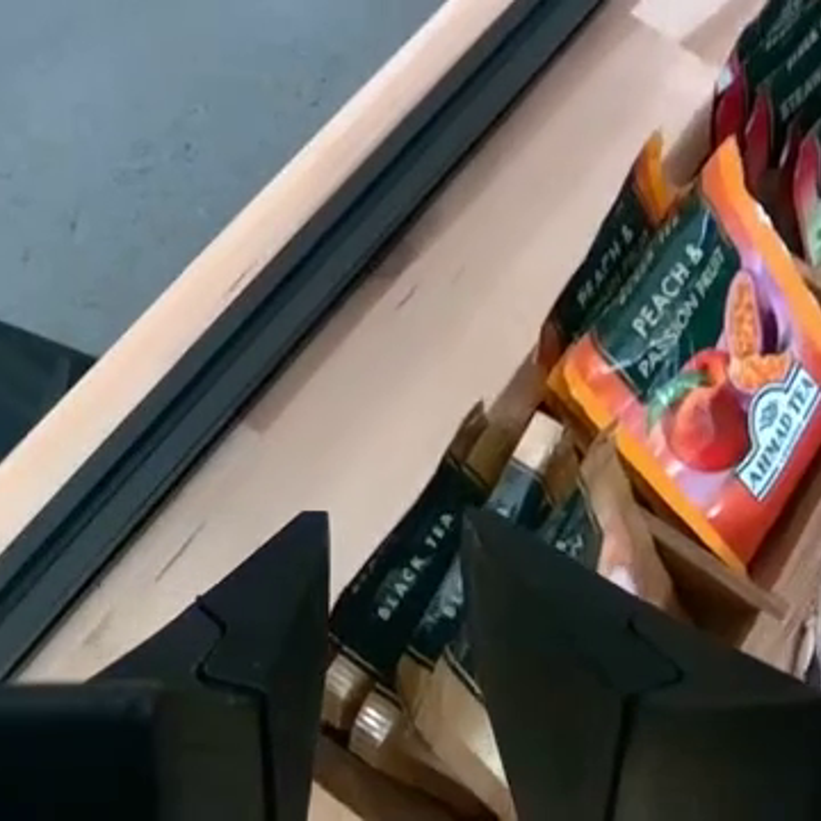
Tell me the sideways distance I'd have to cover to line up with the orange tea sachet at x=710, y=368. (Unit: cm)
right 7.1 centimeters
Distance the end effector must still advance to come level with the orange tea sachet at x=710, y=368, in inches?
2.3 inches
